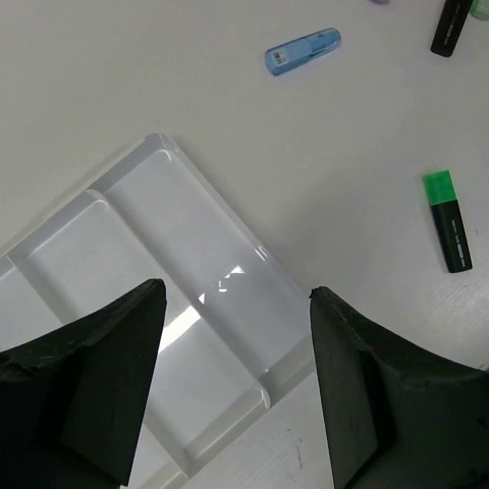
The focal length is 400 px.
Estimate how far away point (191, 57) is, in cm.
42.1
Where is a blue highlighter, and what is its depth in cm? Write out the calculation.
Location: (295, 53)
Endpoints: (266, 64), (340, 37)
Apparent size = √((340 − 266)² + (64 − 37)²) = 79 px
Physical size ≈ 8.7 cm
Depth = focal length × physical size / apparent size = 400 × 8.7 / 79 = 44.1 cm
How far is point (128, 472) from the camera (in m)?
0.111
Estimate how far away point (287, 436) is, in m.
0.389
